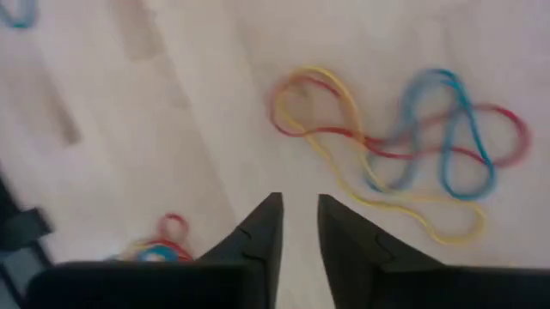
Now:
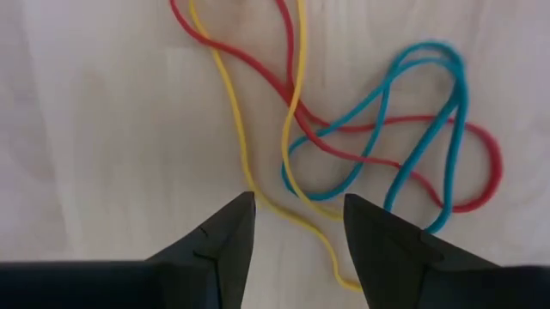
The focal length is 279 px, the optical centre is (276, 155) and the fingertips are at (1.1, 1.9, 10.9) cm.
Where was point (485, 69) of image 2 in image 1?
[474, 70]
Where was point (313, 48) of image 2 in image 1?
[359, 104]
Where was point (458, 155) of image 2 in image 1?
[480, 132]
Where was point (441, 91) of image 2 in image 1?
[450, 94]
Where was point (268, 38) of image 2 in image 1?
[333, 112]
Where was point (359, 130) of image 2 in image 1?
[405, 140]
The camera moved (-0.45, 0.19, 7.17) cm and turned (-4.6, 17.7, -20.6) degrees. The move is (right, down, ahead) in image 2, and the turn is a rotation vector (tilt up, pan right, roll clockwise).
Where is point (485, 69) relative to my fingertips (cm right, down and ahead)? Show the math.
In image 1: (474, 70)
Lens distortion: small
With the camera's turn undone = (474, 70) rotated by (4.6, -17.7, 20.6) degrees = (386, 112)
Shift in x = 386 - 485 = -99 px
Pixels from centre = 386 - 276 = 110 px
Depth = (focal length · move right - pixels from centre · move ahead) / shift = (279 · (-0.45) - 110 · 7.17) / (-99) = (-125.55 - 788.7) / (-99) = -914.25 / (-99) = 9.2 cm
Right of the camera = (x - centre x) · depth / focal length = (485 - 276) · 9.2 / 279 = 6.9 cm
Down from the camera = (y - centre y) · depth / focal length = (69 - 155) · 9.2 / 279 = -2.8 cm
Offset = (right, down, depth) - fingertips = (6.9, -2.8, 9.2) - (1.1, 1.9, 10.9) = (5.8, -4.7, -1.7) cm
Between the fingers? no
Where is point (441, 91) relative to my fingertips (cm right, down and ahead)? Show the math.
In image 1: (450, 94)
Lens distortion: small
With the camera's turn undone = (450, 94) rotated by (4.6, -17.7, 20.6) degrees = (362, 124)
Shift in x = 362 - 441 = -79 px
Pixels from centre = 362 - 276 = 86 px
Depth = (focal length · move right - pixels from centre · move ahead) / shift = (279 · (-0.45) - 86 · 7.17) / (-79) = (-125.55 - 616.62) / (-79) = -742.17 / (-79) = 9.4 cm
Right of the camera = (x - centre x) · depth / focal length = (441 - 276) · 9.4 / 279 = 5.6 cm
Down from the camera = (y - centre y) · depth / focal length = (91 - 155) · 9.4 / 279 = -2.2 cm
Offset = (right, down, depth) - fingertips = (5.6, -2.2, 9.4) - (1.1, 1.9, 10.9) = (4.5, -4.1, -1.5) cm
Between the fingers? no
